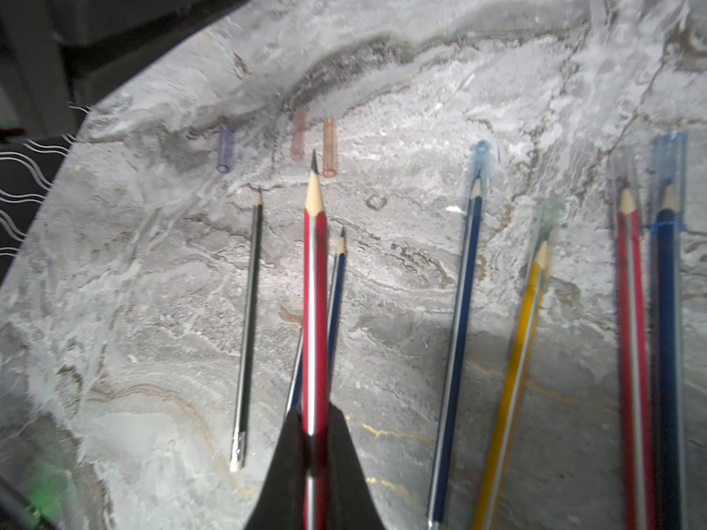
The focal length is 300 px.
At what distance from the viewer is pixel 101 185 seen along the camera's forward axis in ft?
1.082

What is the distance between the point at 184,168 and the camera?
288 millimetres

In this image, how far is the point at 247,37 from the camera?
0.333 meters

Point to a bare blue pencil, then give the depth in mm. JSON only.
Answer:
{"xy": [336, 293], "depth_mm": 188}

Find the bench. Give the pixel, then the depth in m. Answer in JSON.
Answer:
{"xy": [141, 298], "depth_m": 0.243}

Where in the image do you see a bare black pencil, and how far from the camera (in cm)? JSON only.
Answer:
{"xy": [249, 321], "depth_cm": 19.7}

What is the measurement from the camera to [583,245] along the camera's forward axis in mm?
161

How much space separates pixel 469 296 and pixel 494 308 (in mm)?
13

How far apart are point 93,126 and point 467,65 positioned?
49.4 centimetres

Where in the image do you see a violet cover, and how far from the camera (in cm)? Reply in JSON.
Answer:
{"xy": [225, 149], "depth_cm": 27.6}

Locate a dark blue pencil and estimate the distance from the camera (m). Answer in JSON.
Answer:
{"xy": [669, 345], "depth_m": 0.138}

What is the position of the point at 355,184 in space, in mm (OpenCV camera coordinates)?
(0, -55, 216)

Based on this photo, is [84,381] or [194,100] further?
[194,100]

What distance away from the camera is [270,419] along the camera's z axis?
17.6cm

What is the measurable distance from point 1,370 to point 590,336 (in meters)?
0.496

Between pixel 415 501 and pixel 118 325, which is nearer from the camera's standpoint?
pixel 415 501

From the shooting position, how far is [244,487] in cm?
16.8

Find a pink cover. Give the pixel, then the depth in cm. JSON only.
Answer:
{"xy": [299, 134], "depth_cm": 25.1}

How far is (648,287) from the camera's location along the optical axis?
5.84 inches

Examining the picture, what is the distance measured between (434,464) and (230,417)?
0.123 m

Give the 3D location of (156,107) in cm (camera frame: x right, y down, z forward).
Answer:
(-25.1, -18.6, 34.9)

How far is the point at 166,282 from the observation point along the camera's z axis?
24.1cm

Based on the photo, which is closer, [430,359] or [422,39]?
[430,359]
